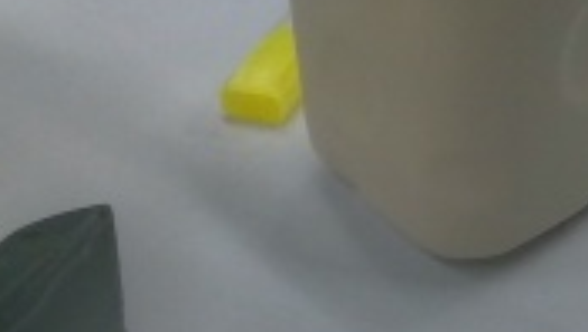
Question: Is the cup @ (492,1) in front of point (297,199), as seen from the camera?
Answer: Yes

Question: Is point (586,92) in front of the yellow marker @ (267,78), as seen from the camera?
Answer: Yes

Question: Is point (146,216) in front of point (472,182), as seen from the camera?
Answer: No

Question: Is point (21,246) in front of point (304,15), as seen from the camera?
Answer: Yes

